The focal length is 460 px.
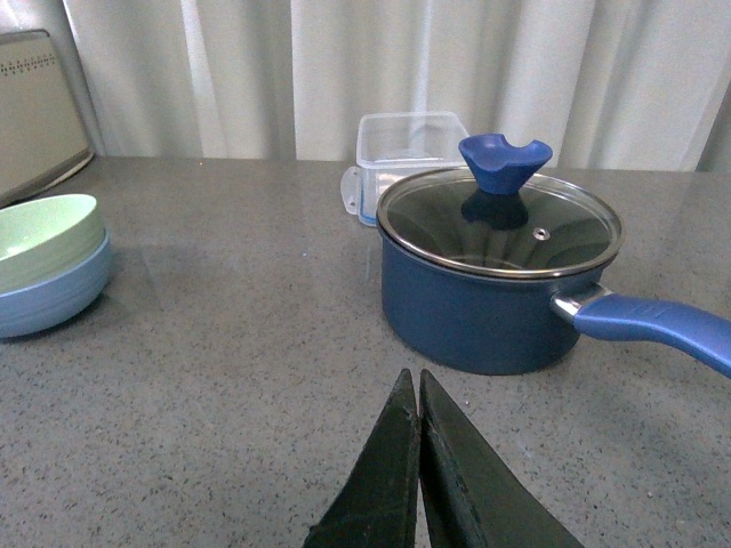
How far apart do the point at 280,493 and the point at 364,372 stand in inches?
3.94

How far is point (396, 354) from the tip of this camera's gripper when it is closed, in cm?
23.2

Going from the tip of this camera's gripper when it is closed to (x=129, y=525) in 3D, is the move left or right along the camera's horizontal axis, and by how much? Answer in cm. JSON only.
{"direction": "left", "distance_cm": 12.6}

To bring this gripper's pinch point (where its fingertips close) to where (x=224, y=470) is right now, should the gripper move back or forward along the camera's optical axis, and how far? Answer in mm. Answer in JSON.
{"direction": "forward", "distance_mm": 150}

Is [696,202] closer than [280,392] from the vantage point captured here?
No

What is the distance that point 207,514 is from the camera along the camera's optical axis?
0.230 meters

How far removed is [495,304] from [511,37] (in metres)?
0.482

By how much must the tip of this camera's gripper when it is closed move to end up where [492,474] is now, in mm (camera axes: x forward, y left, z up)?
(-32, -11, -7)

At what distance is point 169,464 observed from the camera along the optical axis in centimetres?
25.4

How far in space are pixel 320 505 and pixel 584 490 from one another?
0.460 ft

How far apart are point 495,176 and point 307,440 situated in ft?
0.658

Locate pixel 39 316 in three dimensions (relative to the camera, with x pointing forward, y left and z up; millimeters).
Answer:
(321, 233, -27)

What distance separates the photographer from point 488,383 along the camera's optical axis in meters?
0.306

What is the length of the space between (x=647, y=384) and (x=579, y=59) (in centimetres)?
46.7

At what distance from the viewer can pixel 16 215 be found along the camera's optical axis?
0.385 m

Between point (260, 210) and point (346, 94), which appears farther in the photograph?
point (346, 94)

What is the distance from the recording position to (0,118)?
52.4cm

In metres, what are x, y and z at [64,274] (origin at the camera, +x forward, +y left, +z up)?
(0.319, 0.214, 0.004)

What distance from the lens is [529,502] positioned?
0.063m

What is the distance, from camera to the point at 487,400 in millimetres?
293

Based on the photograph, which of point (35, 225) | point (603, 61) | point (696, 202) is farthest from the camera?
point (603, 61)

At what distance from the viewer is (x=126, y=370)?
31.7 centimetres

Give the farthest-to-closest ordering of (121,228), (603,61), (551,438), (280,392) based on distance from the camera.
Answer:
(603,61) → (121,228) → (280,392) → (551,438)

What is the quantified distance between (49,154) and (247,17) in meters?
0.320

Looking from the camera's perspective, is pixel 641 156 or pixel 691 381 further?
pixel 641 156

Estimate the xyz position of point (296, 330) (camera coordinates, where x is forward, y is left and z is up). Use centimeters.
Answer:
(35.3, 5.4, -4.0)

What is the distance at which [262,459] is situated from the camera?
25.6 centimetres
